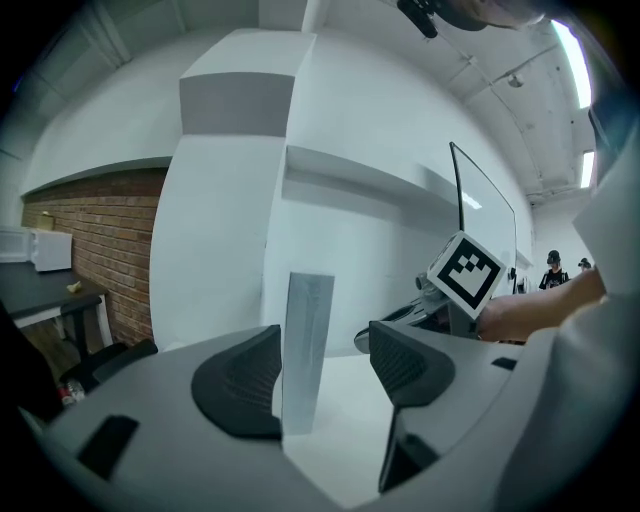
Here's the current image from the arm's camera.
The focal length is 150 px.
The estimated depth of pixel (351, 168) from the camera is 568 mm.
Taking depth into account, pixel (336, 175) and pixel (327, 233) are 270 mm apart.
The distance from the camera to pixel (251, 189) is 415 mm.
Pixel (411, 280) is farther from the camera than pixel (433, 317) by 639 mm.
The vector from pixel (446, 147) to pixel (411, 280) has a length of 880 mm.
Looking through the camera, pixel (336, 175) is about 637 mm away.
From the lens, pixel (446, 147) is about 671 mm away.
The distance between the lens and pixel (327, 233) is 656 mm.
